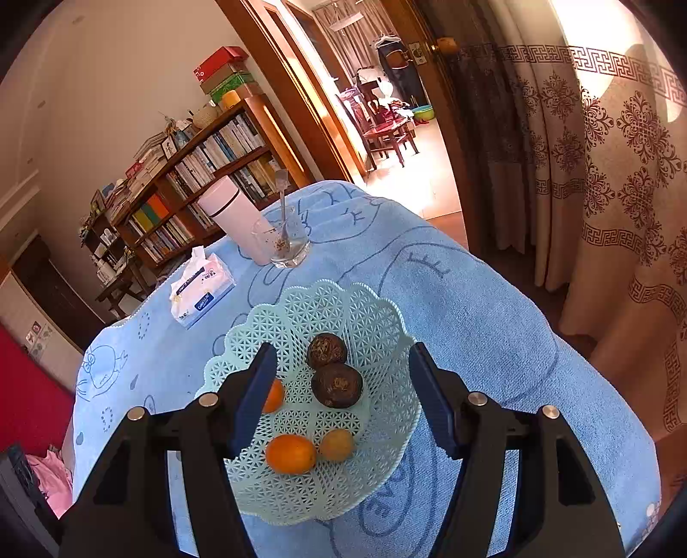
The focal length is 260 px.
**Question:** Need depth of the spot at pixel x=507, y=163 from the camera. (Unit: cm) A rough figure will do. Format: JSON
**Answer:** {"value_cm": 76}

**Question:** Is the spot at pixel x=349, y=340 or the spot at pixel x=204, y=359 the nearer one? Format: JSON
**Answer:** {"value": "spot at pixel x=349, y=340"}

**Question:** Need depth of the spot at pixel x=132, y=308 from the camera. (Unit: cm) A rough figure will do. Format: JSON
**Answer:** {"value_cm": 251}

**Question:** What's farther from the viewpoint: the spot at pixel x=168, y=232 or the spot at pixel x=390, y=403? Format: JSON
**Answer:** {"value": "spot at pixel x=168, y=232"}

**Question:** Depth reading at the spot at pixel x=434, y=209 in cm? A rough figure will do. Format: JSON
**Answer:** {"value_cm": 173}

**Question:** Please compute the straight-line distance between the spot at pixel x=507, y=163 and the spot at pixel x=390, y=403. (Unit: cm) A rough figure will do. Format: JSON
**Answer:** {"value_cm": 97}

